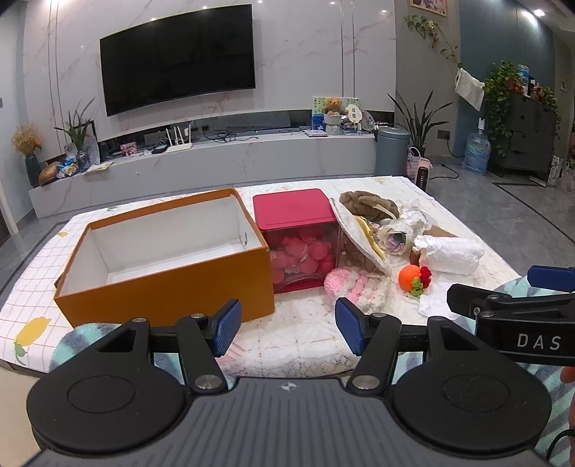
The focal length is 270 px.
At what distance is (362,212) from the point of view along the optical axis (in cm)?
51.4

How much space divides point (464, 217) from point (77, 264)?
175.8 cm

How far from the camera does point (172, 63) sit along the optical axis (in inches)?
57.07

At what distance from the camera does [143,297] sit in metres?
0.275

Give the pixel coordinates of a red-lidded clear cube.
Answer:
(296,236)

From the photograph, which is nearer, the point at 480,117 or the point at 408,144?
the point at 408,144

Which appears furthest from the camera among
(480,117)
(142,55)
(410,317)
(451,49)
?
(480,117)

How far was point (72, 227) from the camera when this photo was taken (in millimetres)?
622

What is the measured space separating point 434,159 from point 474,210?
0.970m

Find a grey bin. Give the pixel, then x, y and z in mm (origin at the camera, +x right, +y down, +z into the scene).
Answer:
(391, 150), at (713, -619, 1689)

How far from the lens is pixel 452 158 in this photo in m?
2.229

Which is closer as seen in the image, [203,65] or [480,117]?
[203,65]

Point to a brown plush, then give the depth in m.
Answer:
(370, 204), 0.494 m

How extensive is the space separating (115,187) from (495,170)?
11.491 feet

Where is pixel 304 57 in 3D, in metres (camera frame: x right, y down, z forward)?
(0.121, -1.343, 1.642)

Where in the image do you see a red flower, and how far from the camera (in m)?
(425, 276), 0.369 m

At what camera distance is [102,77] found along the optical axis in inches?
53.43

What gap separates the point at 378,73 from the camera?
69.43 inches

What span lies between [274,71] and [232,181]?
34.55 inches

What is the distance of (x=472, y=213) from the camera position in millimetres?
1416

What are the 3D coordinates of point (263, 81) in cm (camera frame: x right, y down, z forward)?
(-17.7, -115.5, 171.2)
